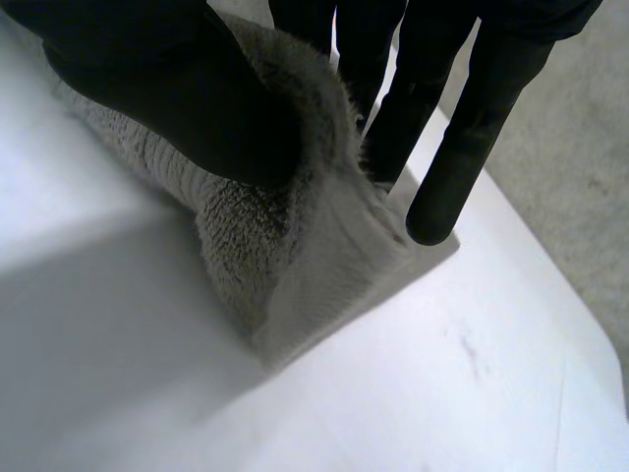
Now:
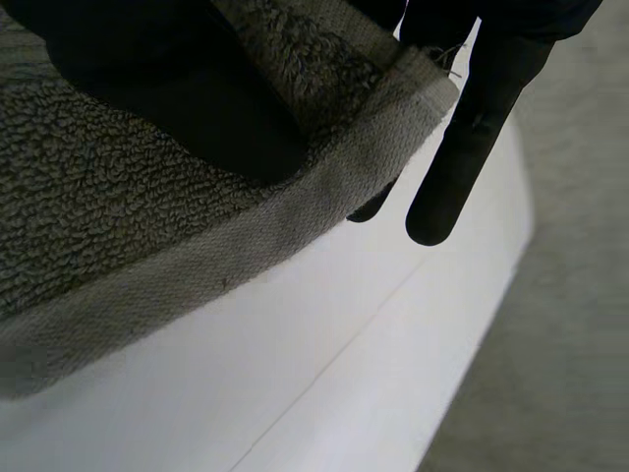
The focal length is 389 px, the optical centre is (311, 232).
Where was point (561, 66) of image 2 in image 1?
[574, 200]
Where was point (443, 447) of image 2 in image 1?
out of view
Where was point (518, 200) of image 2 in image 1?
[590, 333]
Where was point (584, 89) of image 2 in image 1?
[606, 215]
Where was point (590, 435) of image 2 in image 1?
out of view
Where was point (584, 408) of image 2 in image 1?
out of view
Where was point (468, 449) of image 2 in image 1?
out of view
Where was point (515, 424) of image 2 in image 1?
out of view
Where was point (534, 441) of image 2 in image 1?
out of view
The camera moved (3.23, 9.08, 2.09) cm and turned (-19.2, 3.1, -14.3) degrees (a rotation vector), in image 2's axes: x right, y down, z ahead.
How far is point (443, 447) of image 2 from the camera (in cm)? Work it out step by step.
Same point in image 1: out of view, so can't triangulate
Estimated depth ≈ 99.6 cm
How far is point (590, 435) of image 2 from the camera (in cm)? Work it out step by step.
Same point in image 1: out of view, so can't triangulate
Estimated depth ≈ 72.6 cm
